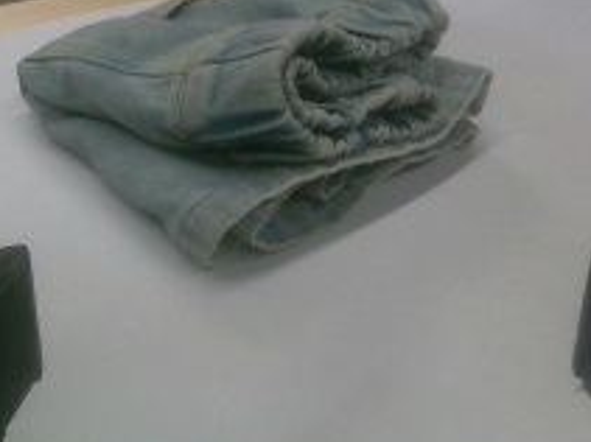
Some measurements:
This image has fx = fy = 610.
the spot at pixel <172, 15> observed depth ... 30.0 centimetres
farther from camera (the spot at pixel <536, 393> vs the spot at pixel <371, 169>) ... The spot at pixel <371, 169>
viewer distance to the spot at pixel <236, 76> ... 22.0 centimetres
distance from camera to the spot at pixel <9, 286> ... 8.0 centimetres
